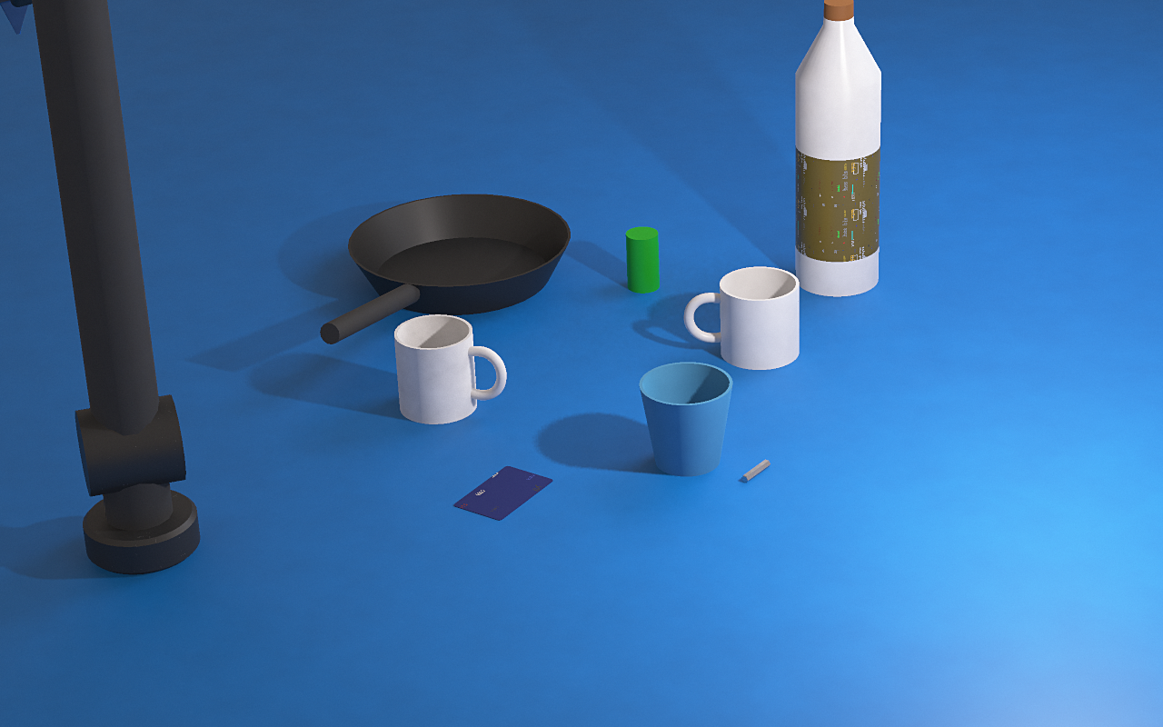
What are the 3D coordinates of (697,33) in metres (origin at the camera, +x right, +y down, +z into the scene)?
(0.154, -0.439, 3.503)

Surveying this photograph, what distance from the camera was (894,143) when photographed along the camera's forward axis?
3141mm

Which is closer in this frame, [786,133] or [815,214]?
[815,214]

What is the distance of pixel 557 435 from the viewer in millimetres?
2529

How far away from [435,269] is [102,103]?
29.42 inches

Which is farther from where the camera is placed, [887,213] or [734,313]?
[887,213]

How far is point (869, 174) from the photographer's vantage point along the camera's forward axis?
272.4cm

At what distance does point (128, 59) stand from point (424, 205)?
744 mm

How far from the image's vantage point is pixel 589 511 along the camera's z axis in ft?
7.871

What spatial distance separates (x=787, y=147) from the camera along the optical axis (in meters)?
3.142

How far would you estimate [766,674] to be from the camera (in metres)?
2.154

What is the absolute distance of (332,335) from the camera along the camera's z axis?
2596mm

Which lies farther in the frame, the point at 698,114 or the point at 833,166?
the point at 698,114

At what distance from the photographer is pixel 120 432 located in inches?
90.02

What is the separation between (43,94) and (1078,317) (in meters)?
1.418

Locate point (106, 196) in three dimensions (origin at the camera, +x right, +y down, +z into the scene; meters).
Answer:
(-0.395, -0.139, 2.195)

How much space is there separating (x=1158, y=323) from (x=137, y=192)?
1.193m
